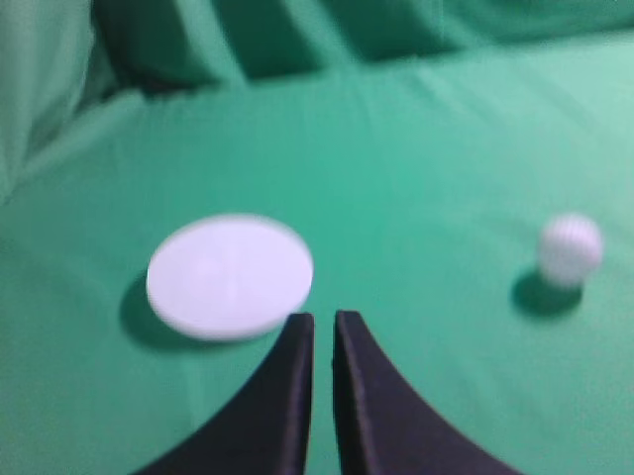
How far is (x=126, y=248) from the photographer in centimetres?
40.4

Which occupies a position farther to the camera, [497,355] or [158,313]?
[158,313]

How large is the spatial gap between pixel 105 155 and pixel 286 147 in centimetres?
20.6

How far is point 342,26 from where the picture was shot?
0.699 m

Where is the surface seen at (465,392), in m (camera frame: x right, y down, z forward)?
(0.081, 0.093, 0.267)

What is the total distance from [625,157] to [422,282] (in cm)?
24.8

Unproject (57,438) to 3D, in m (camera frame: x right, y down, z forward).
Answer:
(-0.141, 0.119, 0.267)

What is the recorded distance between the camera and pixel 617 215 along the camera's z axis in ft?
1.236

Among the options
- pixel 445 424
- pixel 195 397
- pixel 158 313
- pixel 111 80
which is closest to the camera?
pixel 445 424

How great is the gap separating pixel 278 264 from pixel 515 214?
0.192 metres

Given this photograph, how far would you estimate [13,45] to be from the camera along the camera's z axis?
1.602ft

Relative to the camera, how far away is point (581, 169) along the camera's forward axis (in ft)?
1.418

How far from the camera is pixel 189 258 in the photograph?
0.367 metres

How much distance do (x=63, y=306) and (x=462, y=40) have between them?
63.7cm

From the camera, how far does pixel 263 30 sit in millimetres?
686

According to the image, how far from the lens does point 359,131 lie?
541 millimetres

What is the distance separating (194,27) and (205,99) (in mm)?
94

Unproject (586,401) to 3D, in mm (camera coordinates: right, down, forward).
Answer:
(141, 94, 257)

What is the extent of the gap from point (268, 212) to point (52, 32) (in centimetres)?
34.5

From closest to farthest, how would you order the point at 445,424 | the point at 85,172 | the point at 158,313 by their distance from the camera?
the point at 445,424 → the point at 158,313 → the point at 85,172

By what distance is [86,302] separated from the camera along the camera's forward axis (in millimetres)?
355

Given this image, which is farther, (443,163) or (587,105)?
(587,105)

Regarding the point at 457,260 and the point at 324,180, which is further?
the point at 324,180
